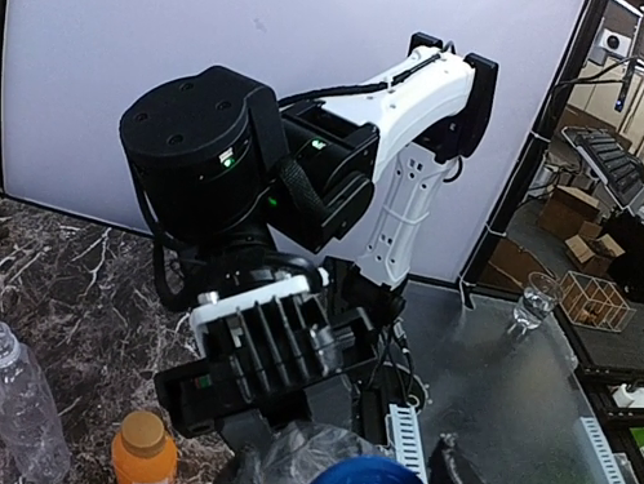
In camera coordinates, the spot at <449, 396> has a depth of 63.4 centimetres.
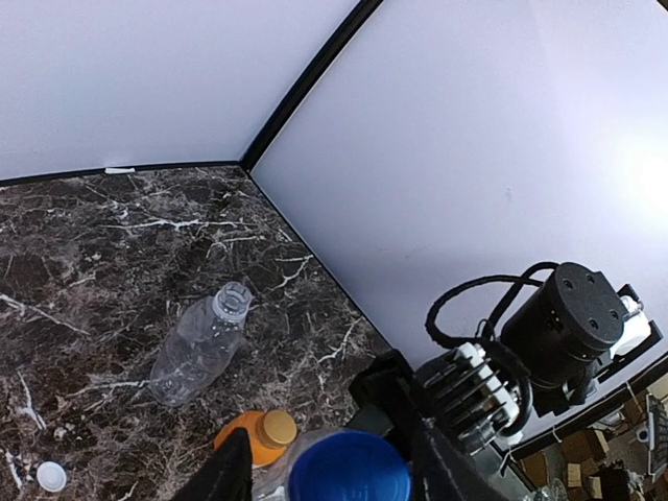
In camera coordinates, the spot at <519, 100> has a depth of 58.0 centimetres.
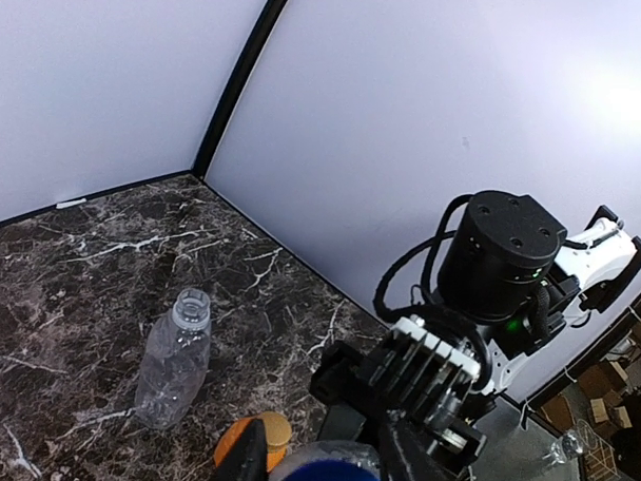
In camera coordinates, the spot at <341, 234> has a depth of 80.0 centimetres.
